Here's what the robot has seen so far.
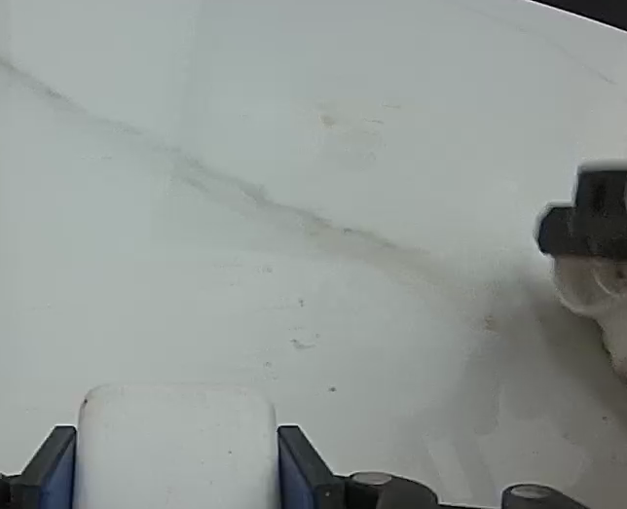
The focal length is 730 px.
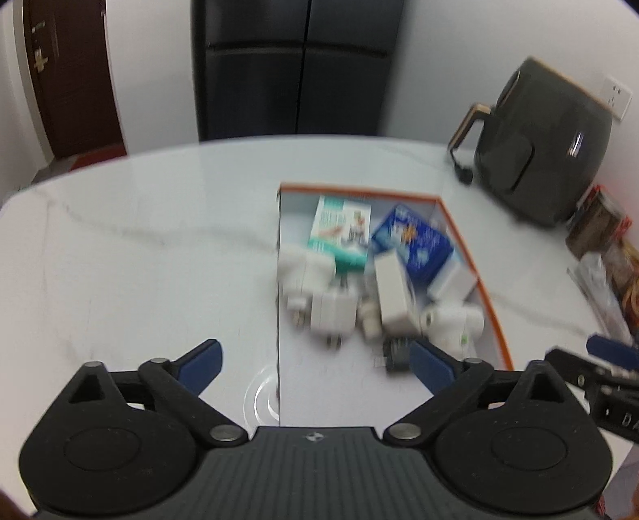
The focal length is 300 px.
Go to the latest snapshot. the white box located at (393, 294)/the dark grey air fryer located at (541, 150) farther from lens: The dark grey air fryer
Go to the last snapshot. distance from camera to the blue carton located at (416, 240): 0.32 m
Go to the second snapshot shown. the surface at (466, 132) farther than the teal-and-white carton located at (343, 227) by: 0.17 m
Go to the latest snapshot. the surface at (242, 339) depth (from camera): 0.29 m
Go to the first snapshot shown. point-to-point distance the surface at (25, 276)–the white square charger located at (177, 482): 0.13 m
